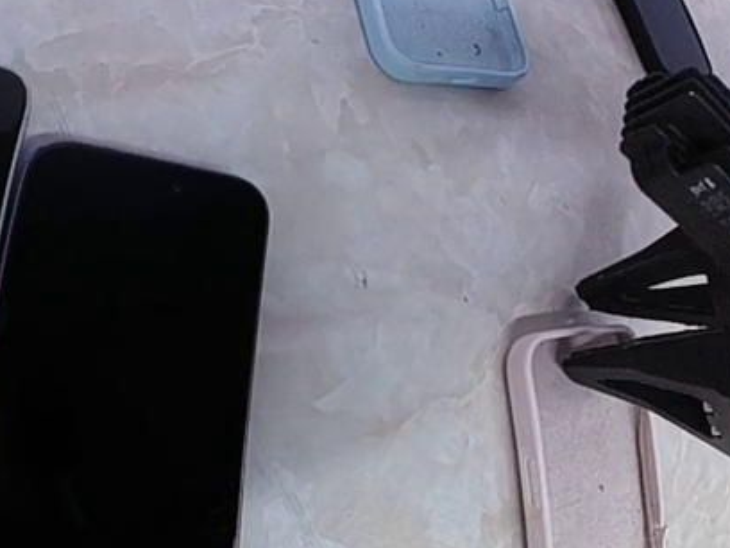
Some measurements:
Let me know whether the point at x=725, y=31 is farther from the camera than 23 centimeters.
yes
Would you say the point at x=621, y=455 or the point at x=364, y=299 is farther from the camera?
point at x=621, y=455
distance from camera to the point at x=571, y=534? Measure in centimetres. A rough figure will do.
22
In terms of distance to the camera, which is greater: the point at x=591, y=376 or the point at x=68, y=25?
point at x=591, y=376
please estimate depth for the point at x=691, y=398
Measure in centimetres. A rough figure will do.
20
